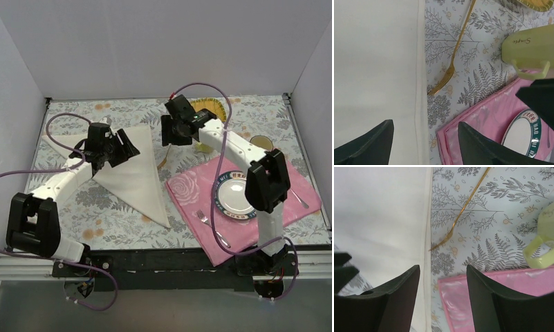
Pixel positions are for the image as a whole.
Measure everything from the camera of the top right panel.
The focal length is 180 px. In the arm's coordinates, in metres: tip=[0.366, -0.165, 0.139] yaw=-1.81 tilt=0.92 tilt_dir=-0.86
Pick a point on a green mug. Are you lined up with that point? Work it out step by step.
Green mug: at (539, 48)
Spot straight below the gripper: (372, 104)
Gap right in the picture ≈ 0.257 m
Gap up in the picture ≈ 0.083 m
Picture right, in the arm's axes = (cos(yaw), sin(yaw)) = (cos(-1.81), sin(-1.81)) = (-0.237, -0.972)
Picture up, in the arm's axes = (-sin(yaw), cos(yaw)) = (0.972, -0.237)
Move = gap right × picture right + gap up × picture up = 0.257 × (-0.237, -0.972) + 0.083 × (0.972, -0.237) = (0.020, -0.269) m
Target = tip + move = (0.366, -0.165) + (0.020, -0.269) = (0.386, -0.434) m
Distance to move = √(0.020² + (-0.269)²) = 0.270 m
Lined up (within 0.02 m)? 0.270 ≥ 0.02, so no
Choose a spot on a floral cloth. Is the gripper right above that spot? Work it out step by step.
Floral cloth: at (479, 48)
Spot straight below the gripper: (372, 104)
Gap right in the picture ≈ 0.204 m
Gap up in the picture ≈ 0.087 m
Picture right, in the arm's axes = (cos(yaw), sin(yaw)) = (cos(-1.81), sin(-1.81)) = (-0.237, -0.972)
Picture up, in the arm's axes = (-sin(yaw), cos(yaw)) = (0.972, -0.237)
Move = gap right × picture right + gap up × picture up = 0.204 × (-0.237, -0.972) + 0.087 × (0.972, -0.237) = (0.036, -0.219) m
Target = tip + move = (0.366, -0.165) + (0.036, -0.219) = (0.402, -0.384) m
Distance to move = √(0.036² + (-0.219)²) = 0.222 m
Lined up (within 0.02 m)? 0.222 ≥ 0.02, so no
